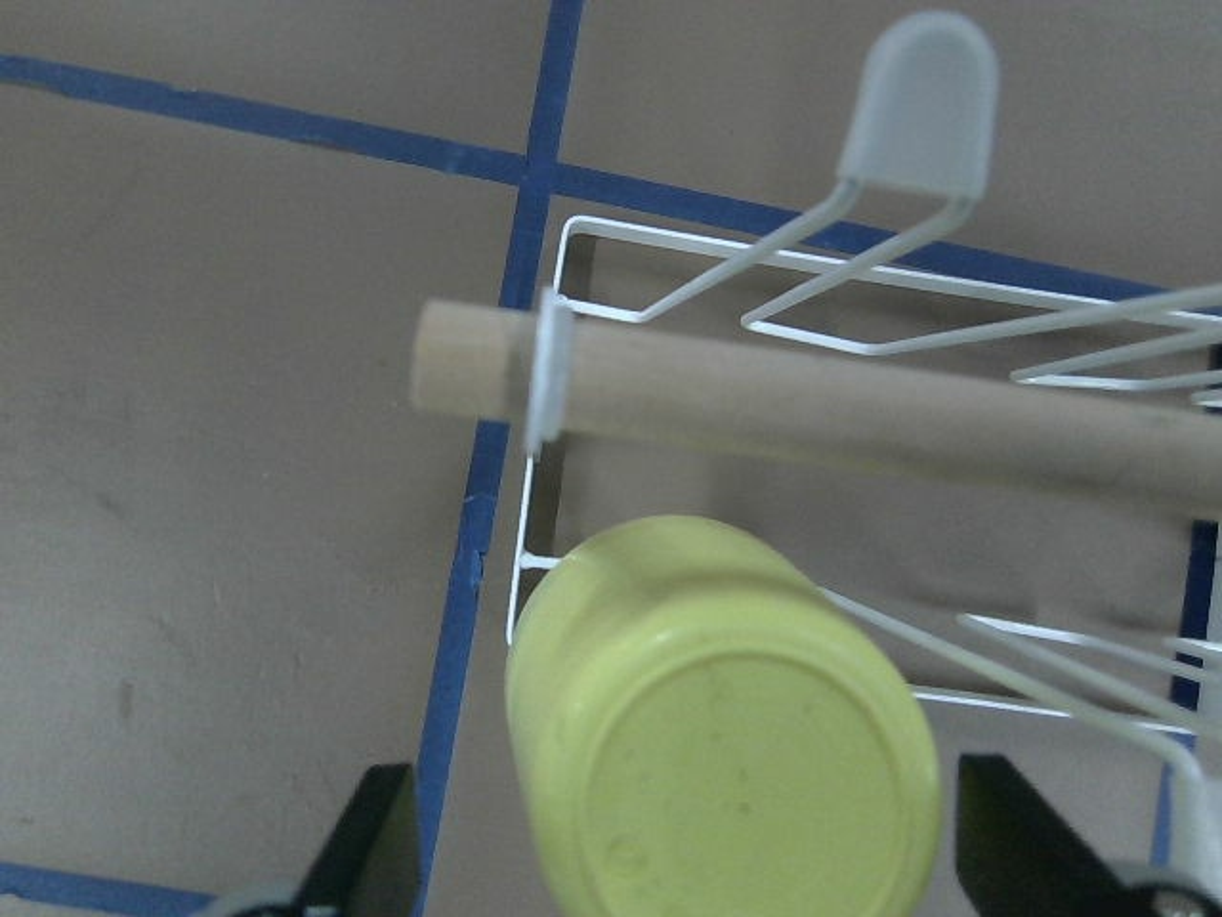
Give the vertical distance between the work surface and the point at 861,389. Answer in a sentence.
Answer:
Its height is 6.8 in.
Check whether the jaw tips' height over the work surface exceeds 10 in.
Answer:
No.
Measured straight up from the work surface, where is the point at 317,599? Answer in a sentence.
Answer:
It's 0.0 in up.
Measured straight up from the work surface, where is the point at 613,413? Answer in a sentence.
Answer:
Its height is 6.8 in.
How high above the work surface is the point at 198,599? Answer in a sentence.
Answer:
Its height is 0.0 in.
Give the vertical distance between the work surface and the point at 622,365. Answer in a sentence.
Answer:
It's 6.8 in up.
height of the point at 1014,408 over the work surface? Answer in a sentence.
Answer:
It's 6.8 in up.
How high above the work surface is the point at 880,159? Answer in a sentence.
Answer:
It's 6.1 in up.
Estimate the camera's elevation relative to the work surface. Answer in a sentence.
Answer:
The camera is at 10.8 in.
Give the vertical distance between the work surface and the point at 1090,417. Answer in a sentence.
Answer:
Its height is 6.8 in.
